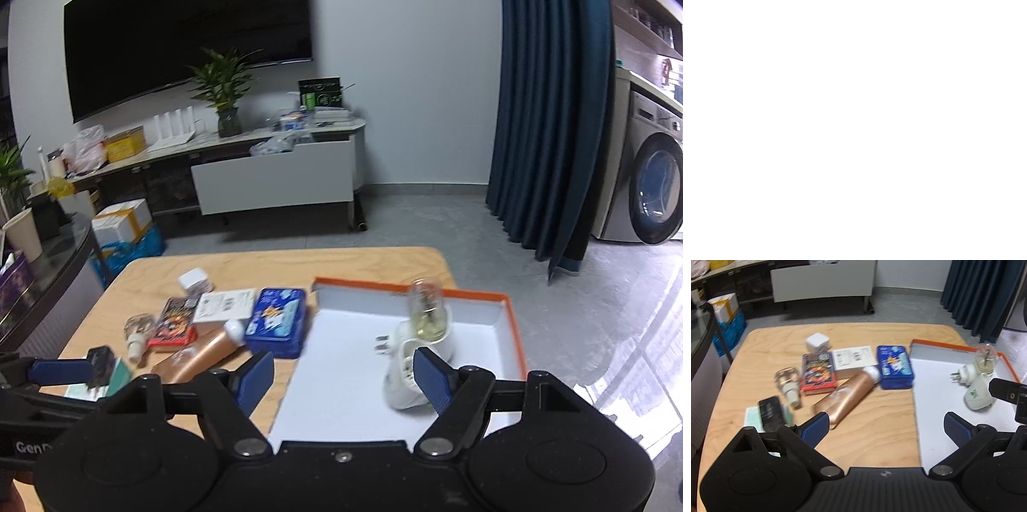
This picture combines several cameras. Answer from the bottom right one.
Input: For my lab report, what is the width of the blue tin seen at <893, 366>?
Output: about 6.1 cm
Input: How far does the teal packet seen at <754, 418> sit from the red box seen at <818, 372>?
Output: about 13.8 cm
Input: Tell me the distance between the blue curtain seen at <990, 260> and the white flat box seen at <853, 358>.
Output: about 121.2 cm
